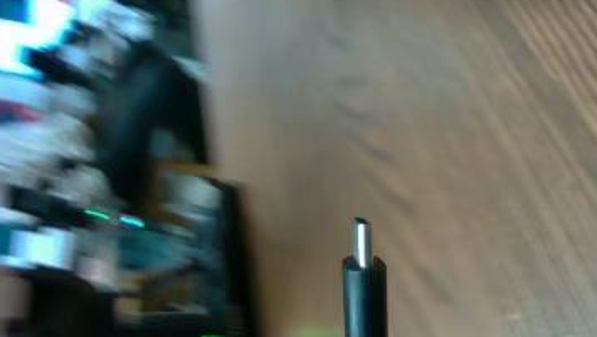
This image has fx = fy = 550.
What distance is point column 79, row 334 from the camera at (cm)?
It's about 34.8 cm away.
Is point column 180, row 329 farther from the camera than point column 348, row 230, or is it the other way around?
Probably point column 180, row 329.
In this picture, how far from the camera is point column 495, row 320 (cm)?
Its depth is about 19.2 cm.
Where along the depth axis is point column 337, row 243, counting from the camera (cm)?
Approximately 31.5 cm.
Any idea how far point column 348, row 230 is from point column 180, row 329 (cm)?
Best guess: 16.0 cm.
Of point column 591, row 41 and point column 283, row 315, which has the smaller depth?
Going with point column 591, row 41.
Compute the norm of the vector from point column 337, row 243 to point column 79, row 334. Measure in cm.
About 16.6 cm apart.
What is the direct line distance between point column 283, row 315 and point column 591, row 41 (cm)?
Somewhere around 27.8 cm.
